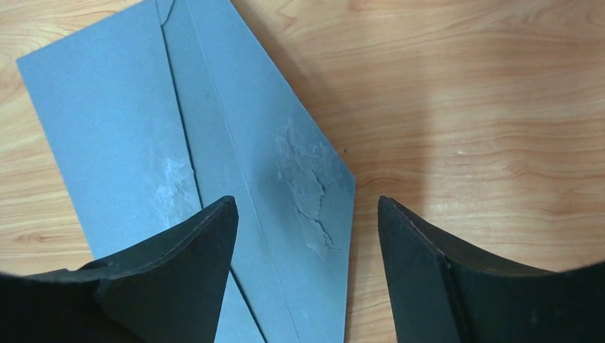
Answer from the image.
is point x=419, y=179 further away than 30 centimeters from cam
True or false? False.
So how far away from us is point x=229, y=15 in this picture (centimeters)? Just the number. 15.4
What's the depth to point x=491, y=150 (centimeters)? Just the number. 14.2
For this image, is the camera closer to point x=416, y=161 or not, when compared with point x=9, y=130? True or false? True.
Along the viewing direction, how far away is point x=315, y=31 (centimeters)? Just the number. 14.9
